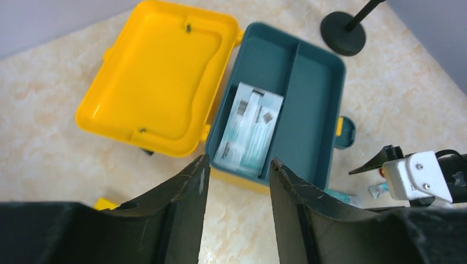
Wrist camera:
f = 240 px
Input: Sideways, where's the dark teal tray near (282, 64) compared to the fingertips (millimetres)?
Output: right: 66 mm
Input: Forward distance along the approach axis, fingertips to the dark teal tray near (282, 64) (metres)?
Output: 0.221 m
